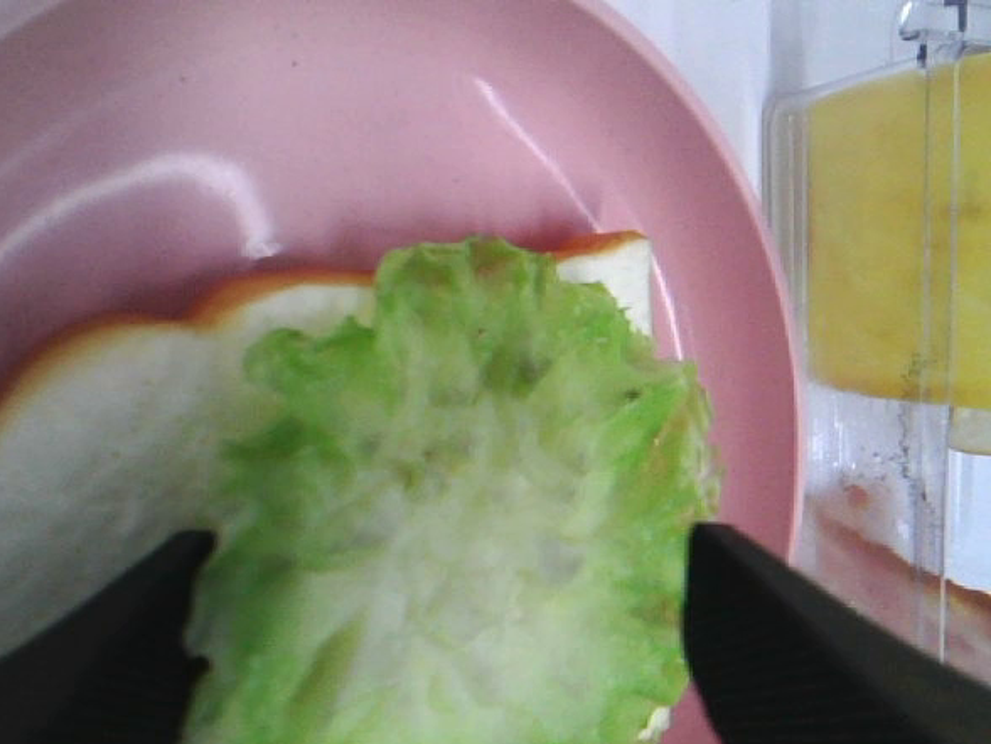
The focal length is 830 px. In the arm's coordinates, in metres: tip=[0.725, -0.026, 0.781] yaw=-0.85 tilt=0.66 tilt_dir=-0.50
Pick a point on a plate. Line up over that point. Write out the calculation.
Plate: at (112, 152)
Where the gripper would land: (423, 572)
Error right in the picture ≈ -0.032 m
Error up in the picture ≈ 0.062 m
Picture right, in the arm's axes = (cos(yaw), sin(yaw)) = (cos(-0.85), sin(-0.85)) = (0.660, -0.751)
Picture up, in the arm's axes = (-sin(yaw), cos(yaw)) = (0.751, 0.660)
Move = error right × picture right + error up × picture up = -0.032 × (0.660, -0.751) + 0.062 × (0.751, 0.660) = (0.025, 0.065) m
New position = tip + move = (0.725, -0.026) + (0.025, 0.065) = (0.750, 0.039) m
Distance to move = √(0.025² + 0.065²) = 0.070 m
Already lined up (within 0.02 m)? 0.070 ≥ 0.02, so no
